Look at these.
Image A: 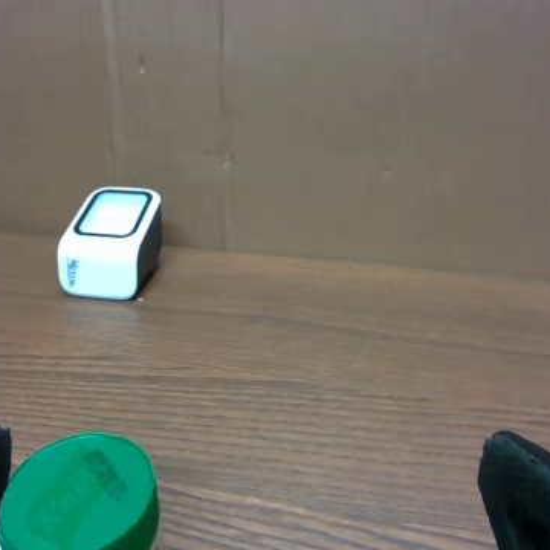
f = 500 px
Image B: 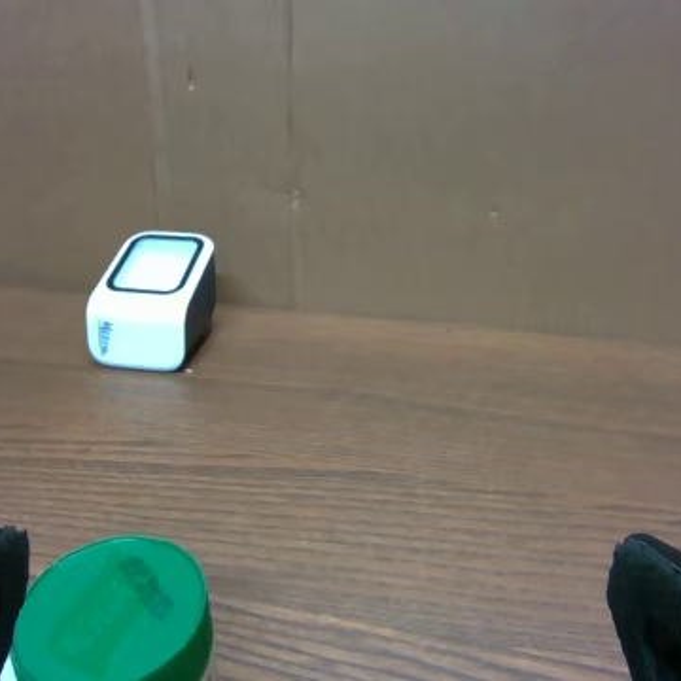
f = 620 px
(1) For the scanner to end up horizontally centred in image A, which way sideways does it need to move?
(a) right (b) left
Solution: a
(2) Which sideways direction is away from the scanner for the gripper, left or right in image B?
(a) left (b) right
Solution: b
